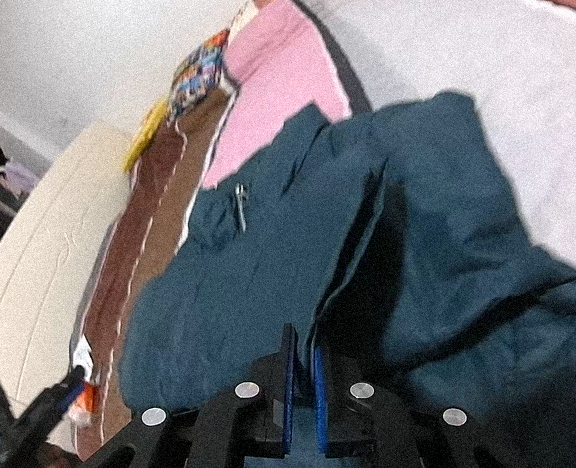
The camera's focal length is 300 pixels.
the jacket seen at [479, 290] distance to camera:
4.6 inches
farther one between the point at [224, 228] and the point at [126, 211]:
the point at [126, 211]
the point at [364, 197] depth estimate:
5.4 inches
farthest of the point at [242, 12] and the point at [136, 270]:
the point at [242, 12]
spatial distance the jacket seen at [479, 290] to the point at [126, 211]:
53.1 inches
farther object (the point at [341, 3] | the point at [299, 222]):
the point at [341, 3]
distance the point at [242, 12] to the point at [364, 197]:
57.7 inches
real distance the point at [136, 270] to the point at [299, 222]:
26.7 inches
